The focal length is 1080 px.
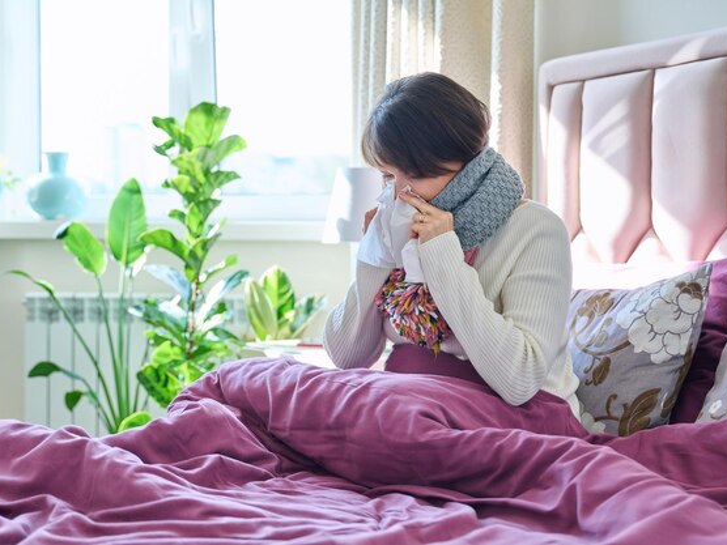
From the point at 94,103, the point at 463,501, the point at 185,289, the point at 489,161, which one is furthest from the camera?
the point at 94,103

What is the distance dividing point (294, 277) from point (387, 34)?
97 centimetres

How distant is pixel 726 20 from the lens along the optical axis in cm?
272

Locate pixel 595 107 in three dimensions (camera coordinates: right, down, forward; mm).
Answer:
(594, -422, 2762)

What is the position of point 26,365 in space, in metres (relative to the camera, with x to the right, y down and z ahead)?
(-1.20, 0.33, 3.89)

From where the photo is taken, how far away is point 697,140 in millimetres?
2502

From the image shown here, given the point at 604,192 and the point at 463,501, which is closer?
the point at 463,501

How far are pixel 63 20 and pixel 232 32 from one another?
66 centimetres

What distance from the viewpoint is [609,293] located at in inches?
84.8

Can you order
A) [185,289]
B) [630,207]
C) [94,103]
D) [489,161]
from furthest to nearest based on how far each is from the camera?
[94,103] > [185,289] > [630,207] > [489,161]

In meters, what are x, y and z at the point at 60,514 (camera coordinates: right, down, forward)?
(-0.36, 0.29, 1.30)

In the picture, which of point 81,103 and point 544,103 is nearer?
point 544,103

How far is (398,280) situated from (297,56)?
7.22 ft

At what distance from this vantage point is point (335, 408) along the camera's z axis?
62.8 inches

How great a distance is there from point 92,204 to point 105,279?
0.36 meters

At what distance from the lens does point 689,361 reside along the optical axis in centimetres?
196

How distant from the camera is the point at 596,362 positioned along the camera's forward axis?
1993 millimetres

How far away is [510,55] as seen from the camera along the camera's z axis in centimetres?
302

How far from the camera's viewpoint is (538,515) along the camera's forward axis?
51.8 inches

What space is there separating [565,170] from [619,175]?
193 mm

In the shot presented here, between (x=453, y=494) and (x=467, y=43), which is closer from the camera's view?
(x=453, y=494)

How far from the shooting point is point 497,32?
9.88 feet

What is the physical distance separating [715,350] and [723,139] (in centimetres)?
67
